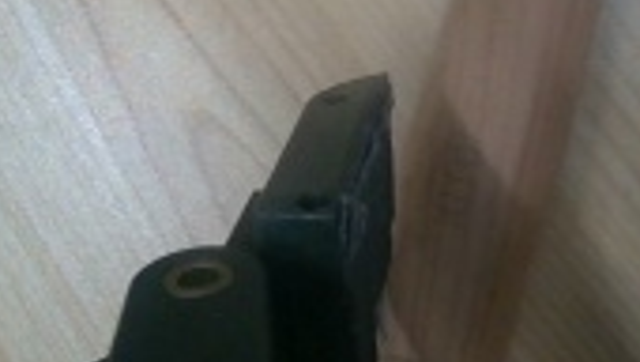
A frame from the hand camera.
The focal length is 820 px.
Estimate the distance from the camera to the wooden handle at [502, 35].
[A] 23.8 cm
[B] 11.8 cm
[B]
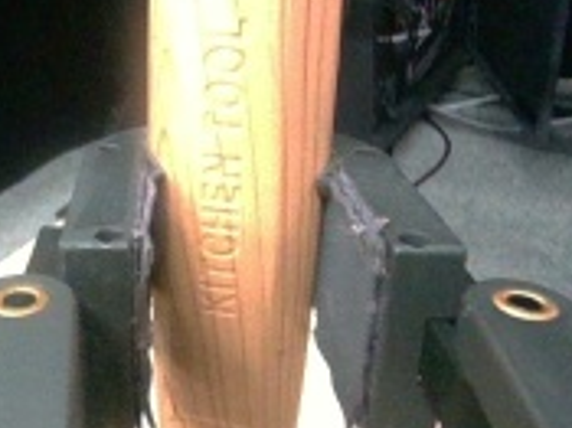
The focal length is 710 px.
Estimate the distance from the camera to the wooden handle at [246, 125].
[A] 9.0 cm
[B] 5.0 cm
[A]
